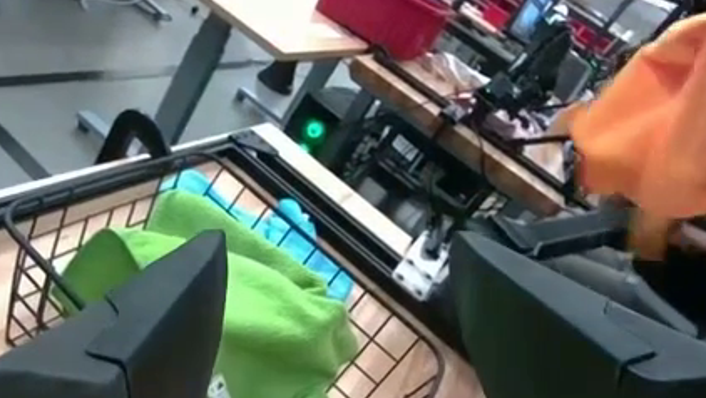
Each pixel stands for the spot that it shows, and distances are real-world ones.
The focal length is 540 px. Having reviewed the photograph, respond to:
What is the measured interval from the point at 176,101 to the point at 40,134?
589 mm

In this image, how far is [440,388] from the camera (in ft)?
2.088

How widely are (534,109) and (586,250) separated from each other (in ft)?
4.310

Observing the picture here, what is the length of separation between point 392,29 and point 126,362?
6.689 feet

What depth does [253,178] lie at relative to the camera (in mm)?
758

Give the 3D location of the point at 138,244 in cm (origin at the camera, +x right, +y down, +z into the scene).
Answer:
(-16.1, 3.5, 39.3)

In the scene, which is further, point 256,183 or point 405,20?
point 405,20

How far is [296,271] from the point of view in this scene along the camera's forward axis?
1.351 ft

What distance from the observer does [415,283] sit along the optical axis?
74.4 centimetres

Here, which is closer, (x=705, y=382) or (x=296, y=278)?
(x=705, y=382)

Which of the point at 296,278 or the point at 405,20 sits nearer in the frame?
the point at 296,278

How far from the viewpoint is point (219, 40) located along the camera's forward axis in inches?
68.01

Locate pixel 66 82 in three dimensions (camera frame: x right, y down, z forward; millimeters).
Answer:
(-1304, -526, 2309)

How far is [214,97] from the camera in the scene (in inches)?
120.42

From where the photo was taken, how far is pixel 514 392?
0.287 ft

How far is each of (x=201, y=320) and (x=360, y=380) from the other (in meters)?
0.516

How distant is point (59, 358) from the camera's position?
0.057m

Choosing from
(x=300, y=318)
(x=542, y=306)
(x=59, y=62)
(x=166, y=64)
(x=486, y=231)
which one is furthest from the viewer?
(x=166, y=64)

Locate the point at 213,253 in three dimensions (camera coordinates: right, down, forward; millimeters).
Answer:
(-24, 9, 91)

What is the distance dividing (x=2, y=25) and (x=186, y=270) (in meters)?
2.935

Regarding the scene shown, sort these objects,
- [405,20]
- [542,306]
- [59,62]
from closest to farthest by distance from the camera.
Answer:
1. [542,306]
2. [405,20]
3. [59,62]

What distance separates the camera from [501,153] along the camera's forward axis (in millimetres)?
1757

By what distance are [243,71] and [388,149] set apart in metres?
1.300
